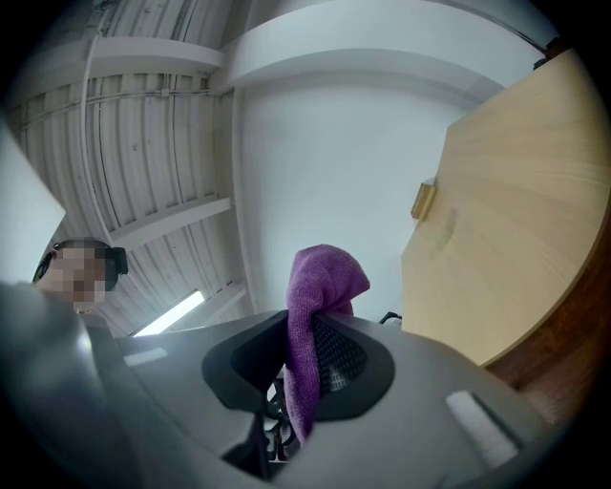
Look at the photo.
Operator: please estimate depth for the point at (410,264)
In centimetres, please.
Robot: 73.4cm
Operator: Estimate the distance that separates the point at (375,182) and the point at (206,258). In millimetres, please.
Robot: 2178mm
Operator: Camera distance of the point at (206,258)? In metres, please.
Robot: 1.818m
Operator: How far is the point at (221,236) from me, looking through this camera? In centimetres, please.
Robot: 191.9cm
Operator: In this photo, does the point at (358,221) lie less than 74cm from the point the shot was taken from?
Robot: no
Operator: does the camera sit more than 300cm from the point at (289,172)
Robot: no
